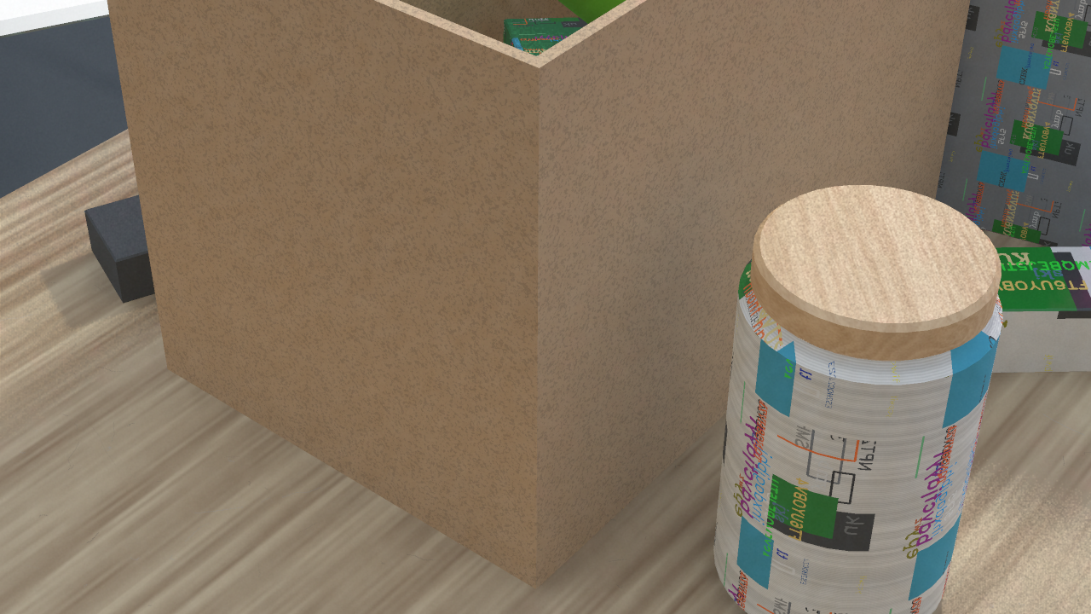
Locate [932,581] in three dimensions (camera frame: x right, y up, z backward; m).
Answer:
(0.136, -0.096, -0.612)

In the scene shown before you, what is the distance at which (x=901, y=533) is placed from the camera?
58.3cm

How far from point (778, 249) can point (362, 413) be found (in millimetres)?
184

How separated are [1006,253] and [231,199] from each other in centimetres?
33.2

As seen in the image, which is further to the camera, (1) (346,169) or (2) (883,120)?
(2) (883,120)

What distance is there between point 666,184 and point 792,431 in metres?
0.097

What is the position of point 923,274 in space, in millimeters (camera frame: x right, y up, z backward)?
(119, 10, -552)

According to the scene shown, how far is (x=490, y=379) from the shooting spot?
0.598 meters

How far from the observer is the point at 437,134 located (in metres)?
0.552

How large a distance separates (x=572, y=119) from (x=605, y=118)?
1.9cm

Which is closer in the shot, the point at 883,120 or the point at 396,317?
the point at 396,317

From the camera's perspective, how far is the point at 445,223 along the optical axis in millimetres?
572

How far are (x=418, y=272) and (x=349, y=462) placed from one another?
12.0cm

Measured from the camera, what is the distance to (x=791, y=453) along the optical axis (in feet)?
1.869

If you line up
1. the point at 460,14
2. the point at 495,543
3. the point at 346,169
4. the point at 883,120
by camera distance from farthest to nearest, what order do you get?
the point at 460,14
the point at 883,120
the point at 495,543
the point at 346,169

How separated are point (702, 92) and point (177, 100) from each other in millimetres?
192

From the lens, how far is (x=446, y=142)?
55.1cm

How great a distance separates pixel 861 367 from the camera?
0.541m

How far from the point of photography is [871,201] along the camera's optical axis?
0.583 meters

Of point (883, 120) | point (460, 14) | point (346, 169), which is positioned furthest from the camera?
point (460, 14)

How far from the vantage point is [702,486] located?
68.7 cm

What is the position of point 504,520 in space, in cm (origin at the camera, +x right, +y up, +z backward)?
(-1.5, -7.8, -63.5)

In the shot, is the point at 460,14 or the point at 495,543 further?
the point at 460,14
